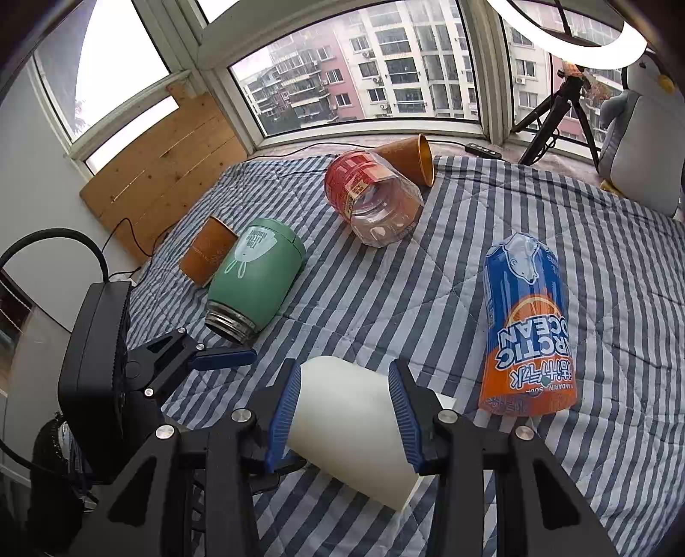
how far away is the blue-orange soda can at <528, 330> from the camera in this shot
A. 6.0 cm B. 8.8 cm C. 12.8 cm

C

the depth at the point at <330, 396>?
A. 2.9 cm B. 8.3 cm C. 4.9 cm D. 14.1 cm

D

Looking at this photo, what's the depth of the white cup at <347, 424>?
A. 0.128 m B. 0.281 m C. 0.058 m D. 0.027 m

A

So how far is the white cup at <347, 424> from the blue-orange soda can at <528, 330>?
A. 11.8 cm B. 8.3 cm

A

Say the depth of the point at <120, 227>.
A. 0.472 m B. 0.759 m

A

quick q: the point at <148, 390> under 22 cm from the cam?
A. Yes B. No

A

